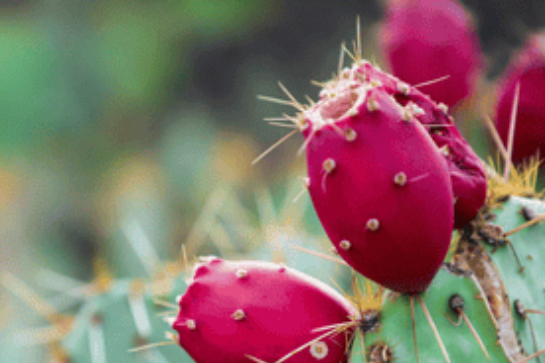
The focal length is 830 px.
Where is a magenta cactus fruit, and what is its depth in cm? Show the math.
Pixel: (378, 182)
Endpoints: (338, 77), (417, 292)
Size in the image = √((417 − 338)² + (292 − 77)²) = 229 px
True size ≈ 6.3 cm
Depth = focal length × true size / size in the image = 830 × 6.3 / 229 = 22.8 cm
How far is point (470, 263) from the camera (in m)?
0.281
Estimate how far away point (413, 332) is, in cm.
27.0
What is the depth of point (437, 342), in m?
0.271
